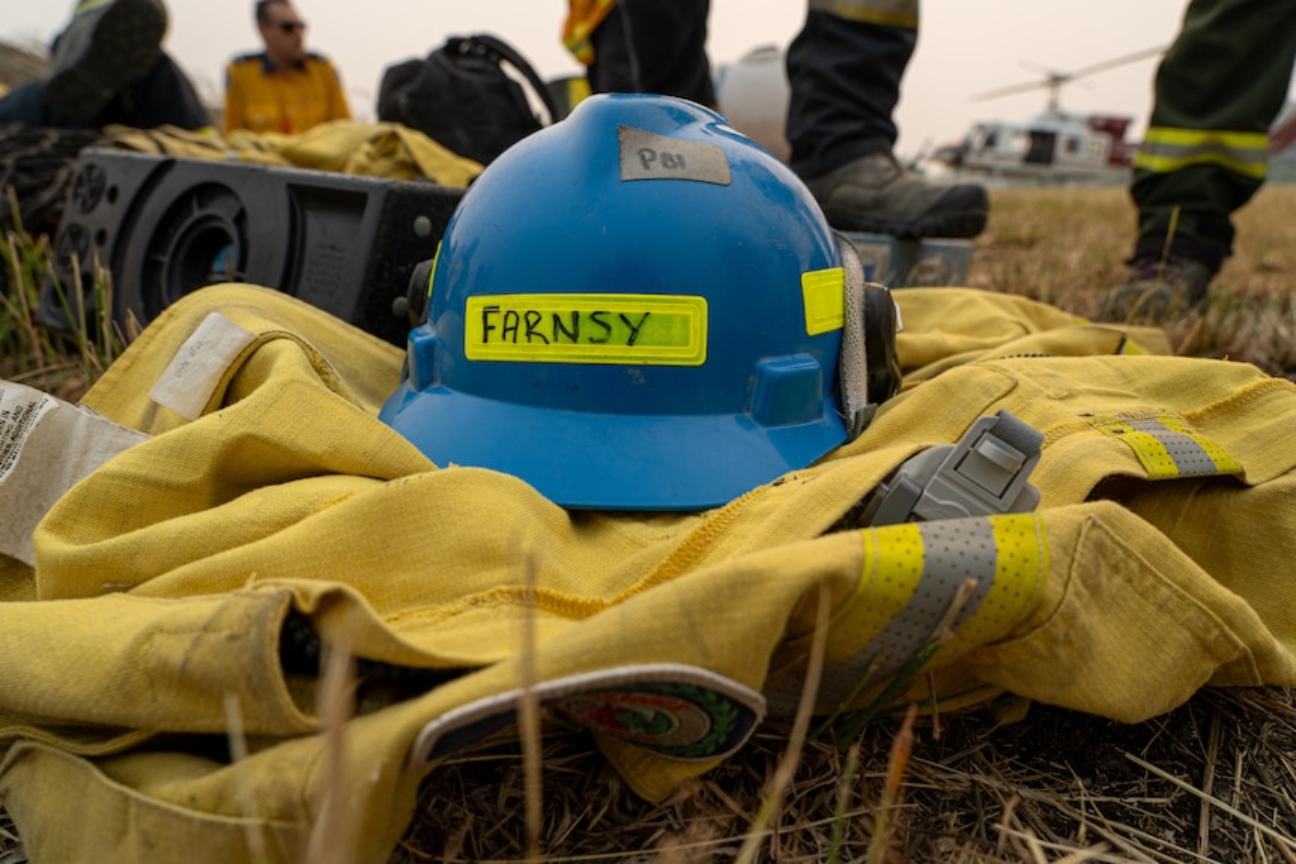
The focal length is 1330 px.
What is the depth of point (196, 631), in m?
0.442
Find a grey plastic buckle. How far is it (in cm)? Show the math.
Pixel: (964, 477)
Edge pixels: (866, 514), (1042, 442)
Apparent size = √((1042 - 866)² + (514 - 442)²) = 190 px
True size ≈ 7.5 cm
Distance = focal length · true size / apparent size = 1330 · 7.5 / 190 = 52.5 cm
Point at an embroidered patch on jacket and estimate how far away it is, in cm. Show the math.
Pixel: (617, 712)
Edge pixels: (421, 731), (764, 703)
Apparent size = √((764 - 421)² + (731 - 703)²) = 344 px
True size ≈ 11.4 cm
Distance = focal length · true size / apparent size = 1330 · 11.4 / 344 = 44.1 cm
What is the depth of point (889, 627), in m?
0.457
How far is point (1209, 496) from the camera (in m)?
0.591
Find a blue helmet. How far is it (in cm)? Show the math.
Pixel: (629, 316)
Edge pixels: (385, 406), (841, 257)
Apparent size = √((841 - 385)² + (406 - 257)²) = 480 px
True size ≈ 23.3 cm
Distance = focal length · true size / apparent size = 1330 · 23.3 / 480 = 64.6 cm
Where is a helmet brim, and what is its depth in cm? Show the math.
Pixel: (611, 450)
Edge pixels: (381, 418), (836, 445)
Apparent size = √((836 - 381)² + (445 - 418)²) = 456 px
True size ≈ 21.7 cm
Distance = focal length · true size / apparent size = 1330 · 21.7 / 456 = 63.3 cm
